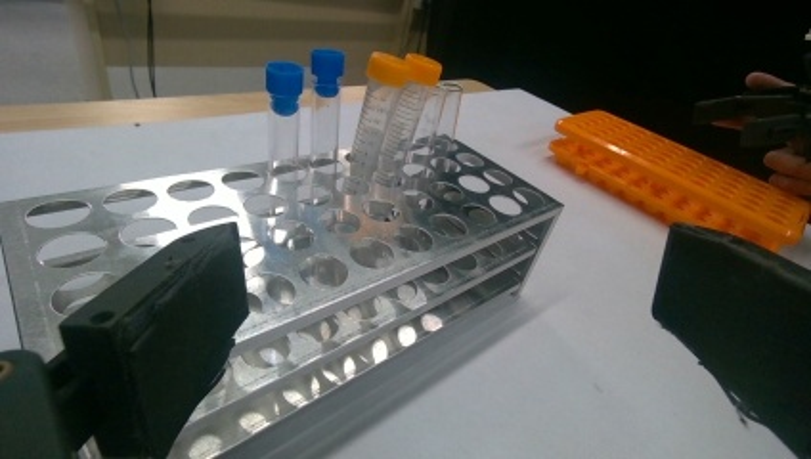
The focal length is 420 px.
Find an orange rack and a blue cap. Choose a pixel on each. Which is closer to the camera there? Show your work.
Orange rack: at (674, 182), depth ≈ 39.7 cm
Blue cap: at (282, 71), depth ≈ 17.0 cm
Depths: 17.0 < 39.7
Answer: blue cap
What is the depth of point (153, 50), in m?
1.334
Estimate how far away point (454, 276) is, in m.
0.202
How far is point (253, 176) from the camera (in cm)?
20.0
